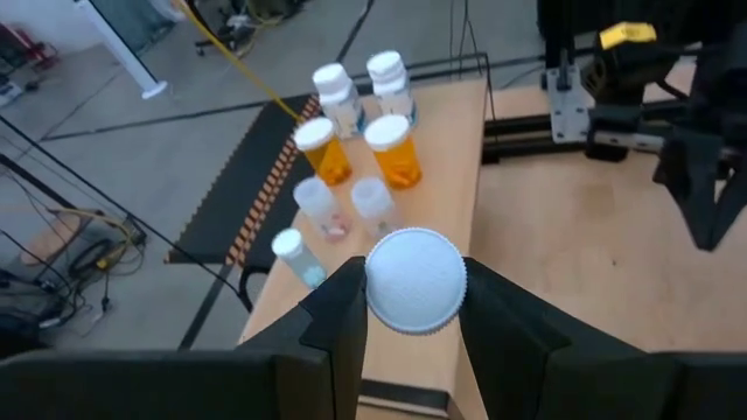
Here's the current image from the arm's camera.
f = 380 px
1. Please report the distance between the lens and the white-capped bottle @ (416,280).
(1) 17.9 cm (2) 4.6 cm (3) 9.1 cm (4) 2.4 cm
3
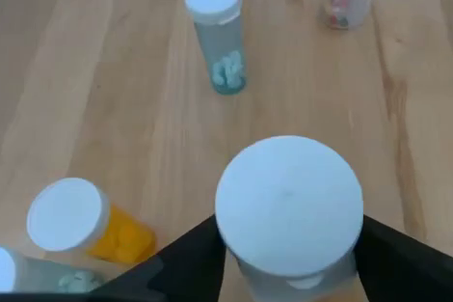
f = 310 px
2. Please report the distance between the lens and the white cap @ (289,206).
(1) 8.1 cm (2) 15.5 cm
1
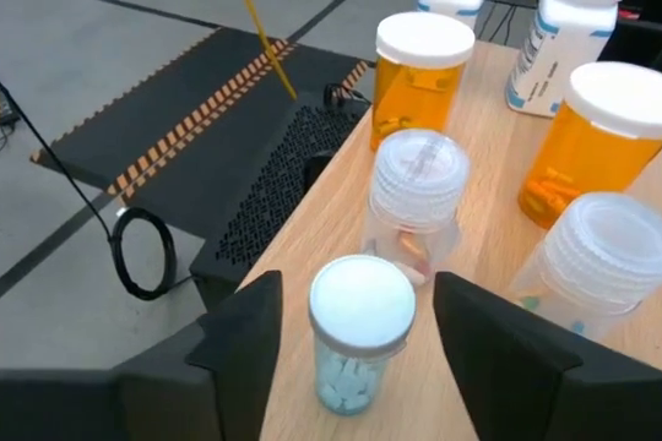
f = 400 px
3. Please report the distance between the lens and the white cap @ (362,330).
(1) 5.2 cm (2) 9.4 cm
2
